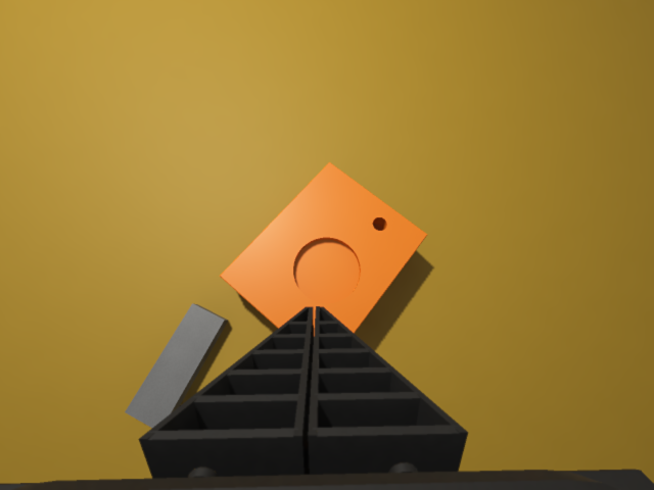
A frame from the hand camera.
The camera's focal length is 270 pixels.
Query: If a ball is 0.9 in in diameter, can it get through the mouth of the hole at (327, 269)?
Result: yep
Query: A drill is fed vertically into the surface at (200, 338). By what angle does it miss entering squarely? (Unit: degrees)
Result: 0
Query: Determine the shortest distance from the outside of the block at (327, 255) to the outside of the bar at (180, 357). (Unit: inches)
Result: 0.7
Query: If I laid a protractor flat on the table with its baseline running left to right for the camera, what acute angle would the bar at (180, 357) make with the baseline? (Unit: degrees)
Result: 64
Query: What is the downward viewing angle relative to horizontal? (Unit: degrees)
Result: 73
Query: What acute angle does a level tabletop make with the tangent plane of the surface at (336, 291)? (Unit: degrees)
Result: 0
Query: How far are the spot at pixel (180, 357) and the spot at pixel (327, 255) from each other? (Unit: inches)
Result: 4.2
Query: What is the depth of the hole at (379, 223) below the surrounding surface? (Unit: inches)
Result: 0.4
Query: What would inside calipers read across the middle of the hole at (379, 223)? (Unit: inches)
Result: 0.4
